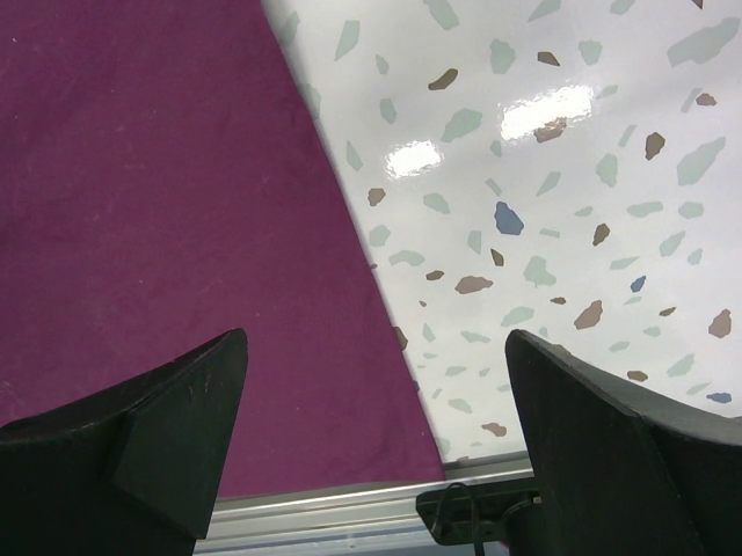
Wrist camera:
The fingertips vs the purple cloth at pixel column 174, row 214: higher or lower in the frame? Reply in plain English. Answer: In the frame, the fingertips appear lower than the purple cloth at pixel column 174, row 214.
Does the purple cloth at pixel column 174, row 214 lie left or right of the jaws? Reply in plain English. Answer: Going by the photo, left.
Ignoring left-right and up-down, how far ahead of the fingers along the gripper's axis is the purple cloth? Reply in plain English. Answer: It's 11.1 centimeters.
